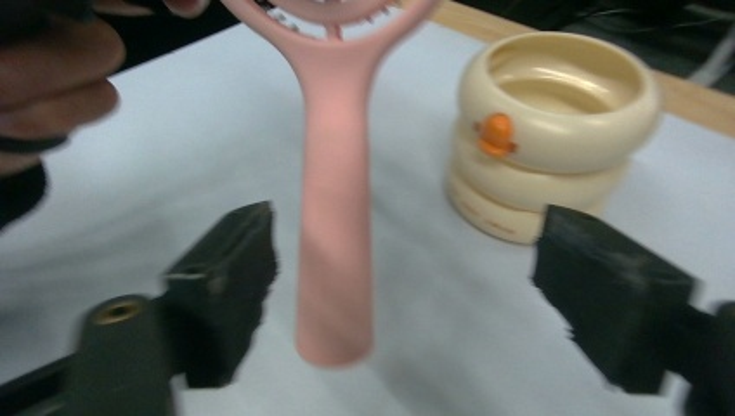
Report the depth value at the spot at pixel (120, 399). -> About 46mm.
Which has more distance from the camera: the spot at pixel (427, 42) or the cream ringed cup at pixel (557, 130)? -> The spot at pixel (427, 42).
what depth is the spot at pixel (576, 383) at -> About 190mm.
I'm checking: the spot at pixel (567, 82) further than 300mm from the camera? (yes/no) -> No.
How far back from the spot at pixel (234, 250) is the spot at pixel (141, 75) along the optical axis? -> About 338mm.
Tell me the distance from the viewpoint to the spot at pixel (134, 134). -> About 345mm.
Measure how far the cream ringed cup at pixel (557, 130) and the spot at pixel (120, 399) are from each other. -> About 184mm.
